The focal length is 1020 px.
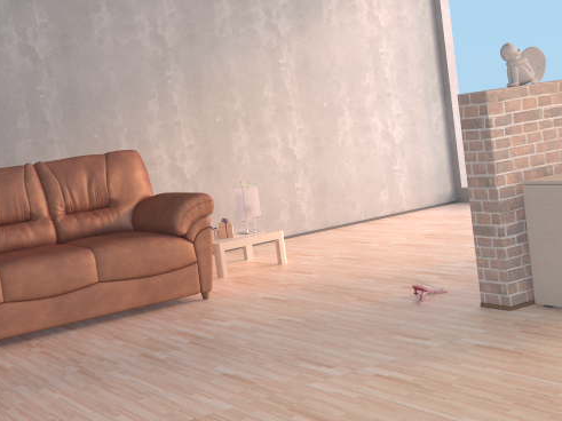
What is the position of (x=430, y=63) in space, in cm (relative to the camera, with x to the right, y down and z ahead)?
(137, -134, 930)

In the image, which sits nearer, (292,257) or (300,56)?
(292,257)

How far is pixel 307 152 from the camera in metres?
8.63

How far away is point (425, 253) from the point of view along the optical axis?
6.88 metres

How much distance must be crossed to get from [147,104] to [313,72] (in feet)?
5.16

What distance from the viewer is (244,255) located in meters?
7.66

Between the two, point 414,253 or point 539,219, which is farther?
point 414,253

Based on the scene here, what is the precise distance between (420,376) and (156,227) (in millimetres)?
2718

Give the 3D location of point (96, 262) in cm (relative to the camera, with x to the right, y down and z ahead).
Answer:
(-106, 30, 583)

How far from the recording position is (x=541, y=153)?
16.4ft

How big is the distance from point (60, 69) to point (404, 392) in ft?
15.0

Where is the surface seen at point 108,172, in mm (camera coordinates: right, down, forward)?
(-1135, -252, 6629)

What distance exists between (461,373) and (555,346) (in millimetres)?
482

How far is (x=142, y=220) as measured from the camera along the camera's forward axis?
6486mm

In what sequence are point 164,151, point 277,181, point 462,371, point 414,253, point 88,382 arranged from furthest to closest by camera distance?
point 277,181 → point 164,151 → point 414,253 → point 88,382 → point 462,371

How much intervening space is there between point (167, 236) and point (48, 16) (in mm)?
2312

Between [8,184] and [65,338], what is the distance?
3.99ft

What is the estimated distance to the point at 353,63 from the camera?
8.85 m

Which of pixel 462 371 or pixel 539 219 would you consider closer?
pixel 462 371

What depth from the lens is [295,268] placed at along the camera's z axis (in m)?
6.96

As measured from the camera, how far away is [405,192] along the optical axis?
9.19 m

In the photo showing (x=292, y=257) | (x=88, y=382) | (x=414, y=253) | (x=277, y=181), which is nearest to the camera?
(x=88, y=382)

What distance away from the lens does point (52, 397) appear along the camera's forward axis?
4.39 metres
